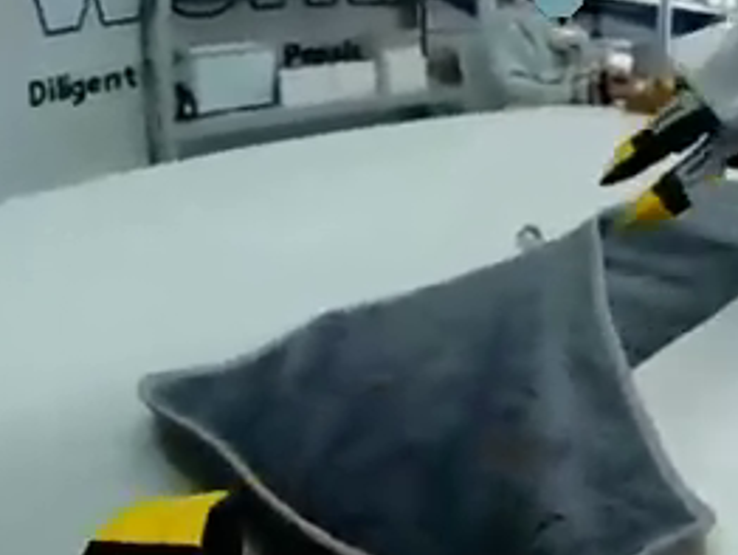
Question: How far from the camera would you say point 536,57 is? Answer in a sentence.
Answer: The range from the camera to point 536,57 is 178.3 centimetres.

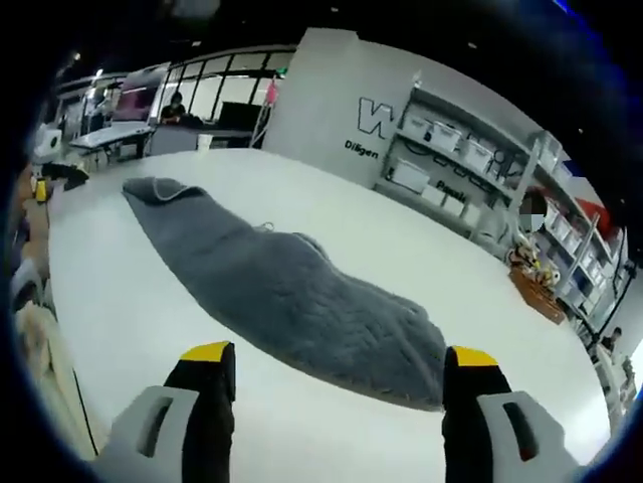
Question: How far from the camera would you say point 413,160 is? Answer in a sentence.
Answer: The range from the camera to point 413,160 is 237.9 centimetres.

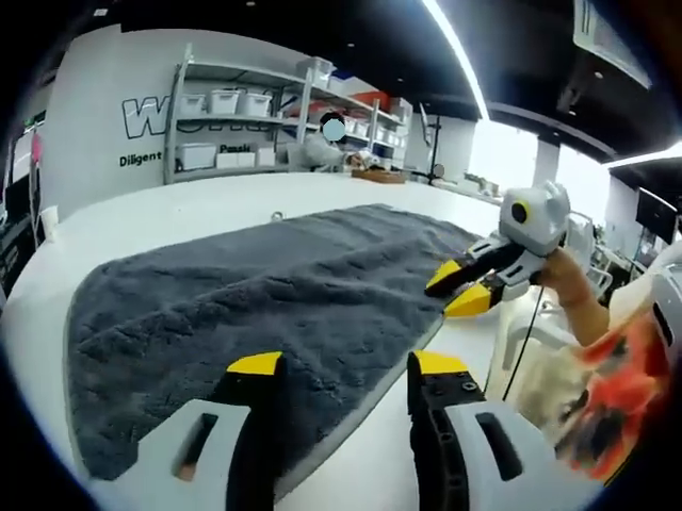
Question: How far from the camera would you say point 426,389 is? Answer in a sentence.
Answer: The range from the camera to point 426,389 is 7.4 centimetres.

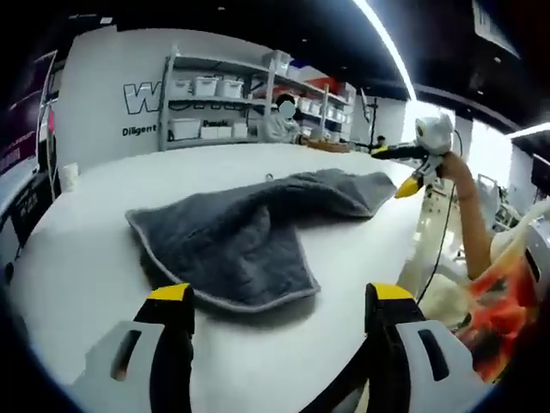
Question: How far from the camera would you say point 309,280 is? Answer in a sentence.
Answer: The range from the camera to point 309,280 is 17.1 centimetres.

